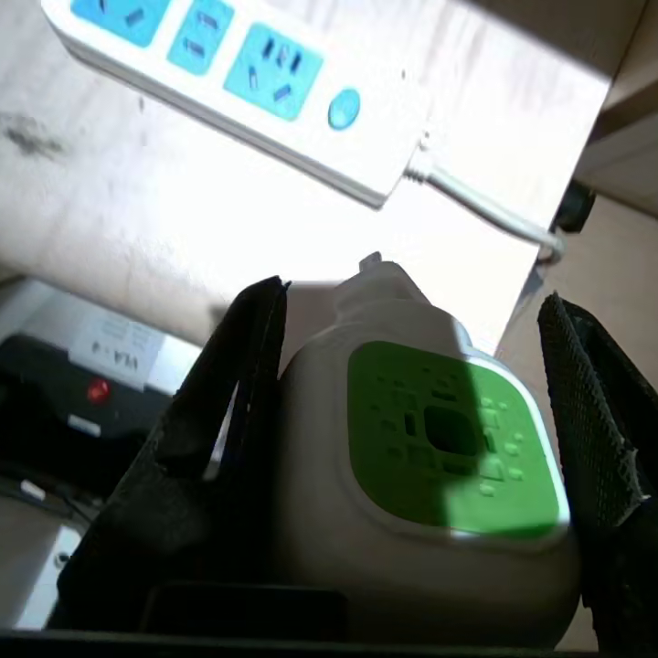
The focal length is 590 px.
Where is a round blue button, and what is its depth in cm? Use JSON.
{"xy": [344, 106], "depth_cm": 25.8}
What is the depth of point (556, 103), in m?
0.302
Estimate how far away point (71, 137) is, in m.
0.270
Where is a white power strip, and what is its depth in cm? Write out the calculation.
Pixel: (218, 56)
Opposite edges: (285, 160), (341, 48)
Apparent span = √((341 - 285)² + (160 - 48)²) = 125 px
True span ≈ 5.4 cm
Distance from the camera = focal length × true span / apparent span = 590 × 5.4 / 125 = 25.5 cm
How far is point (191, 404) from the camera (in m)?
0.089
